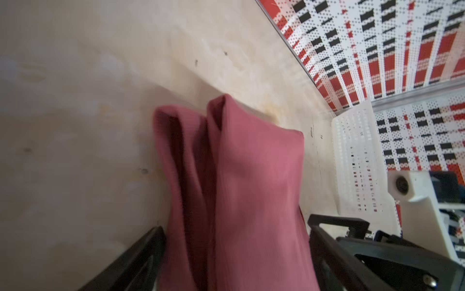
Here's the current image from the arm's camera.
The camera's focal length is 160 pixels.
how far left or right do the fingers have to go to be in line with the white perforated basket at (357,163)
=> 31.4 cm to the right
what is distance of the white perforated basket at (357,163) to the camera
=> 41.6 cm
